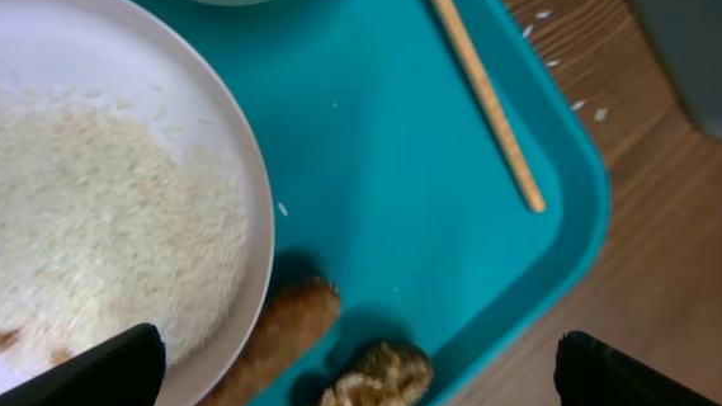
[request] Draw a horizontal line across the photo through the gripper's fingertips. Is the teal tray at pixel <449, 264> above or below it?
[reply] The teal tray at pixel <449, 264> appears above the gripper's fingertips in the photo.
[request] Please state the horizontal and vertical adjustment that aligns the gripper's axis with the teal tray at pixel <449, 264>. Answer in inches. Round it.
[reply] Move 2 inches right and 2 inches down.
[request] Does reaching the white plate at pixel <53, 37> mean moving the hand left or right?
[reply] From what I can see, left.
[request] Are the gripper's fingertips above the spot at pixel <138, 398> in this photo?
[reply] Yes.
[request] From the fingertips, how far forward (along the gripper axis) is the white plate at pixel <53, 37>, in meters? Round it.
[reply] 0.09 meters ahead.
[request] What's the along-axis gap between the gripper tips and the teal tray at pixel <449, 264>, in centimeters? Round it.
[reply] 10 centimeters more.
